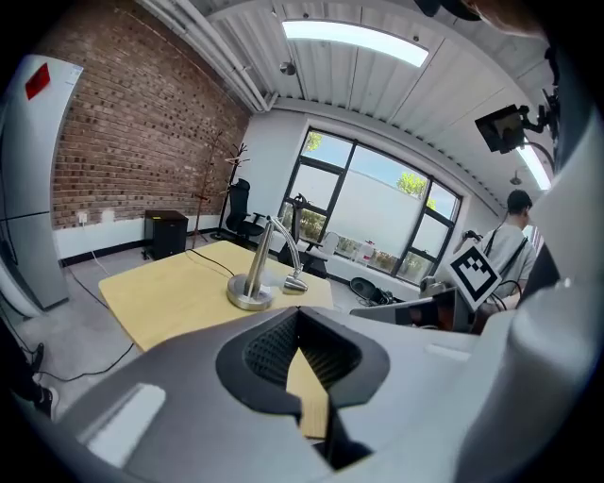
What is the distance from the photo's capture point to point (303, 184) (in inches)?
106.47

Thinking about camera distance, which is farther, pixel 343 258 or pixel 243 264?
pixel 343 258

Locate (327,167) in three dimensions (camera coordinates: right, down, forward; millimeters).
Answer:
(566, -1372, 2548)

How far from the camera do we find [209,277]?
1.345 feet

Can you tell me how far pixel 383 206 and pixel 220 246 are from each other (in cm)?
280.5

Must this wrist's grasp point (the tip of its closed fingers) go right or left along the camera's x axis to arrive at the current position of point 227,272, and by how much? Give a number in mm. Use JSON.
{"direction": "left", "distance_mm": 264}

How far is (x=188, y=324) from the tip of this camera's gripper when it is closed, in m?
0.30

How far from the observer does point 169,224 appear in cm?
126.0

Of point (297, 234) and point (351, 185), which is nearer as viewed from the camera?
point (297, 234)

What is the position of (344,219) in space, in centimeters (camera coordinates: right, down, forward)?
(88.6, -36.7, 263.3)

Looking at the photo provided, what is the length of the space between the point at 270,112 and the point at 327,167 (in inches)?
63.45

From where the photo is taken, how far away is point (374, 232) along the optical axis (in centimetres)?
256.8

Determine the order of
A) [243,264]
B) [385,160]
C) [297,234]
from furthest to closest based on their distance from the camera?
[385,160]
[297,234]
[243,264]

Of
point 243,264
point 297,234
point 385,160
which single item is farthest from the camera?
point 385,160

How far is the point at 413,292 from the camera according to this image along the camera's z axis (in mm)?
2301

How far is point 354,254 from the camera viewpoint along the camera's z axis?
261.4cm

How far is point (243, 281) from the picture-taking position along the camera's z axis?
41.4cm

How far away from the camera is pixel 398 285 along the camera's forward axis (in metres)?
2.34

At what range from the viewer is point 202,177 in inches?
76.77

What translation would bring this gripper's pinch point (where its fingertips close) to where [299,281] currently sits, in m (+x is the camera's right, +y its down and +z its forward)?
(-0.005, 0.055, 0.238)

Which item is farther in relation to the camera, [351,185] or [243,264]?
[351,185]

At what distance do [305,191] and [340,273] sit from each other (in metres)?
1.71

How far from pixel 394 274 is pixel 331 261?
55.88 inches

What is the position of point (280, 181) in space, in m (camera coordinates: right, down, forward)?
(-0.321, -1.027, 2.452)

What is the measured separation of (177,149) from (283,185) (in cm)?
175.7

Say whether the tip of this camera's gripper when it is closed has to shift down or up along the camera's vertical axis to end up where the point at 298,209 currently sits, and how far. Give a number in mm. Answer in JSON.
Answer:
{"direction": "up", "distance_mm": 364}

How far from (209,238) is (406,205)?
3816mm
